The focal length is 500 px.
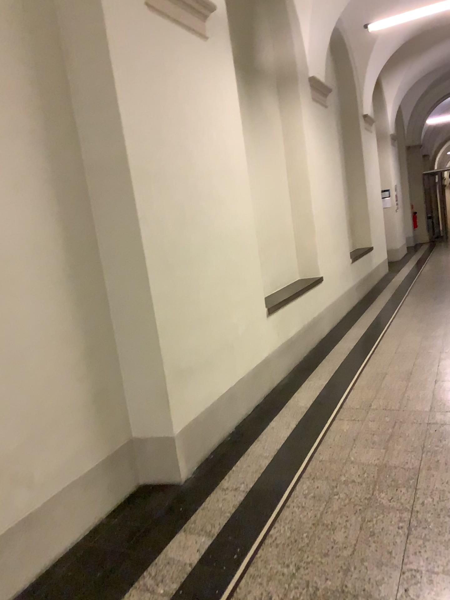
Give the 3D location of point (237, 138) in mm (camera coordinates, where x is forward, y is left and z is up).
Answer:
(4035, -103, 1255)

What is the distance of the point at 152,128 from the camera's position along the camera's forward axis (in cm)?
292

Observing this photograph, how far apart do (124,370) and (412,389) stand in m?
2.21

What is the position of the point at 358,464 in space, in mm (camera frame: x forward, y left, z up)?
(2812, -759, -962)

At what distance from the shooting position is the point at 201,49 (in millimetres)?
3545

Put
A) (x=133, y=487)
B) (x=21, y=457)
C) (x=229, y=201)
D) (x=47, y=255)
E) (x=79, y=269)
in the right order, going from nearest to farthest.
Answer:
(x=21, y=457), (x=47, y=255), (x=79, y=269), (x=133, y=487), (x=229, y=201)

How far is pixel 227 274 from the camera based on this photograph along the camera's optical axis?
12.1 ft

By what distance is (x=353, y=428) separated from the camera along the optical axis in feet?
10.8

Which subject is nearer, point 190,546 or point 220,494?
point 190,546

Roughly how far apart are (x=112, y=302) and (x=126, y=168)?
75 centimetres

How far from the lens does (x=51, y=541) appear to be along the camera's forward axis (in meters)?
2.37

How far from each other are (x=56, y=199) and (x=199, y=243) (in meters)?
1.07

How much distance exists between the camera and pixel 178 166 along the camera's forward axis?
3.16 metres

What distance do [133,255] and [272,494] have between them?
1494mm

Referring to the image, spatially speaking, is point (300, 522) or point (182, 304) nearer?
point (300, 522)

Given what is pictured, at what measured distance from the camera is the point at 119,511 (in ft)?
8.90

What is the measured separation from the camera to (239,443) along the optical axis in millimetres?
3326

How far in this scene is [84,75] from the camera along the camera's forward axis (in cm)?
269

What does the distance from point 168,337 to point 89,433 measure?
2.29 feet

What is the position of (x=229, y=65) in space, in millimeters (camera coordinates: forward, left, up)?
(4070, -47, 1858)

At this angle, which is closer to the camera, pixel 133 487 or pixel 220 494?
pixel 220 494

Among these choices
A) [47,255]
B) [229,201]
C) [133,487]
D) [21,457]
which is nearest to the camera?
[21,457]

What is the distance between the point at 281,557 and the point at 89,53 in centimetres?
266
